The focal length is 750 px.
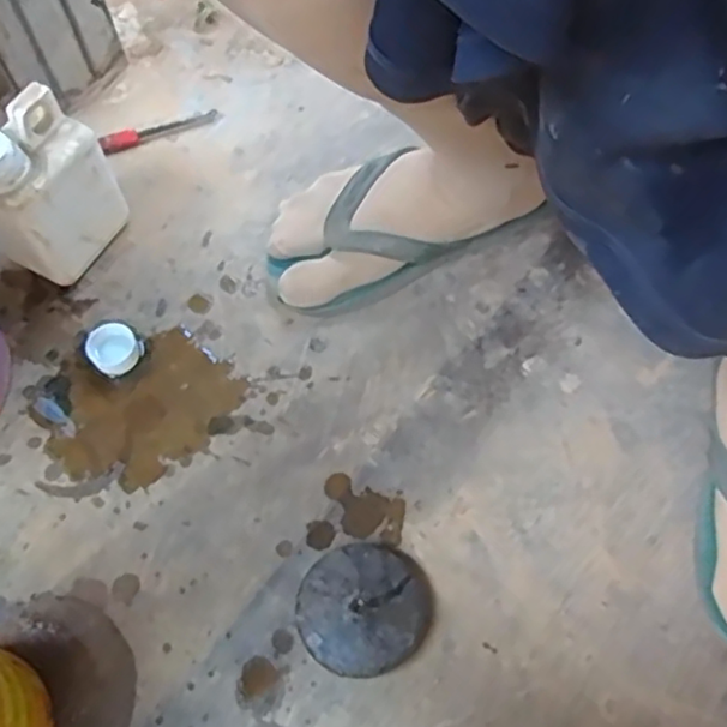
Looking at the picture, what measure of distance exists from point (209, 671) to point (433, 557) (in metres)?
0.16

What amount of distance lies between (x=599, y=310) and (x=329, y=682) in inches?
13.23

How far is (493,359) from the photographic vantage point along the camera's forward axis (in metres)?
0.56

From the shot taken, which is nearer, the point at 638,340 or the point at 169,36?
the point at 638,340

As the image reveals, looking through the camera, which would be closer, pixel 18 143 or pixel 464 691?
pixel 464 691

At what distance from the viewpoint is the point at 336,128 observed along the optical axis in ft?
2.21

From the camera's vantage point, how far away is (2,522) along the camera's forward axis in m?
0.51

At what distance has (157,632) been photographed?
475 mm

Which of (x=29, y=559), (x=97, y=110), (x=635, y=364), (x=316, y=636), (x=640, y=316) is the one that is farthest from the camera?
(x=97, y=110)

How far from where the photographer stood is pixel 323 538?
0.50 metres

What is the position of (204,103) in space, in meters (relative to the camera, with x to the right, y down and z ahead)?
(-0.146, -0.238, 0.688)

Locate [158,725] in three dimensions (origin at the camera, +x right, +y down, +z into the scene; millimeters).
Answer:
(-123, 217, 451)

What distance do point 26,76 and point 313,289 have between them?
0.987ft

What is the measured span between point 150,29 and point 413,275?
384 mm

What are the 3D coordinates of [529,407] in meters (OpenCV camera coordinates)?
(0.121, 0.032, 0.547)

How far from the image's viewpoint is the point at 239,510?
1.681ft

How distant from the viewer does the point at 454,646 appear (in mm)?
467

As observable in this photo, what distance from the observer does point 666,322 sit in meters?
0.25

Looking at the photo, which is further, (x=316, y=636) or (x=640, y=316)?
(x=316, y=636)

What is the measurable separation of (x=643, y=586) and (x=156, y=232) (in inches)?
17.87

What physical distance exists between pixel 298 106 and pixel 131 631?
1.530ft

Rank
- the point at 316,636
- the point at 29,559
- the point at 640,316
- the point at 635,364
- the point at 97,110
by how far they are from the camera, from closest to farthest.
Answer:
the point at 640,316 → the point at 316,636 → the point at 29,559 → the point at 635,364 → the point at 97,110

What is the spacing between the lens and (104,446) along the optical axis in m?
0.54
